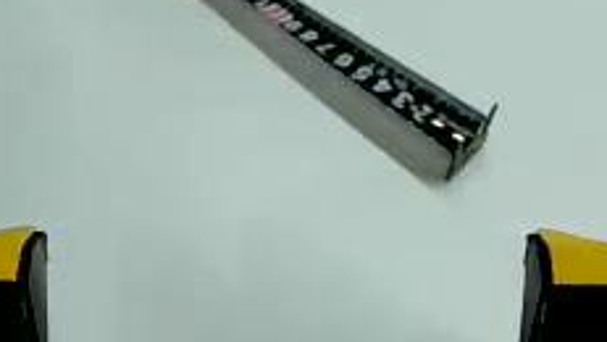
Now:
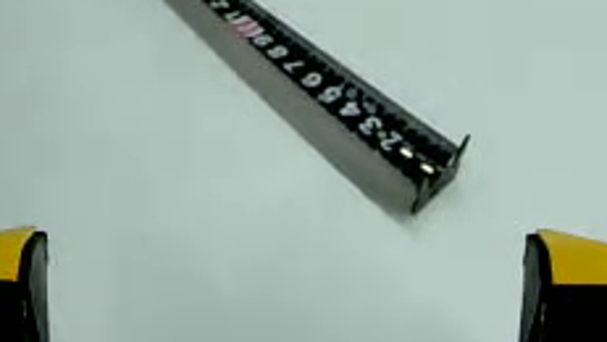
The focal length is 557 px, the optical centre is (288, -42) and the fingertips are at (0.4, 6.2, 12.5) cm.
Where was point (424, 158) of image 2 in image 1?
[456, 127]
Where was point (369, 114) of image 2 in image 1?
[400, 90]
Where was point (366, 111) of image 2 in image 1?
[398, 87]
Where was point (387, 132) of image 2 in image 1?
[419, 106]
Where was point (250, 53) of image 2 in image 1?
[283, 38]
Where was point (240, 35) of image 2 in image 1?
[271, 21]
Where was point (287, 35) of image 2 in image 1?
[316, 20]
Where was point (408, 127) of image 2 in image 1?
[438, 100]
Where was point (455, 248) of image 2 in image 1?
[465, 237]
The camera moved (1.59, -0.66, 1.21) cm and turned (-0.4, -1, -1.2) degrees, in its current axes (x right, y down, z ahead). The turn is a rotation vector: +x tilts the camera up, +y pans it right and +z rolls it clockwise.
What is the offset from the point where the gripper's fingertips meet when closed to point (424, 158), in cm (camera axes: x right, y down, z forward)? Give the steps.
Match in image 1: (456, 127)
Lens distortion: noticeable, but triangulation still works here
With the camera's turn undone = (456, 127) rotated by (0.4, 1, 1.2) degrees = (463, 127)
Disparity in x = 463 − 424 = 39 px
Pixels from centre = 463 − 288 = 175 px
Depth = (focal length × move right − pixels from centre × move ahead) / disparity = (557 × 1.59 − 175 × 1.21) / 39 = (885.63 − 211.75) / 39 = 673.88 / 39 = 17.3 cm
Right of the camera ≈ 4.5 cm
Down from the camera ≈ 6.6 cm
From the fingertips = (right, down, depth) − fingertips = (4.5, 6.6, 17.3) − (0.4, 6.2, 12.5) = (4.1, 0.4, 4.8) cm
Between the fingers? no
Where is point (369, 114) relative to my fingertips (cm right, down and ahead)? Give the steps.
Match in image 1: (400, 90)
Lens distortion: small
With the camera's turn undone = (400, 90) rotated by (0.4, 1, 1.2) degrees = (407, 89)
Disparity in x = 407 − 369 = 38 px
Pixels from centre = 407 − 288 = 119 px
Depth = (focal length × move right − pixels from centre × move ahead) / disparity = (557 × 1.59 − 119 × 1.21) / 38 = (885.63 − 143.99) / 38 = 741.64 / 38 = 19.5 cm
Right of the camera ≈ 2.9 cm
Down from the camera ≈ 5.6 cm
From the fingertips = (right, down, depth) − fingertips = (2.9, 5.6, 19.5) − (0.4, 6.2, 12.5) = (2.5, -0.6, 7.0) cm
Between the fingers? no
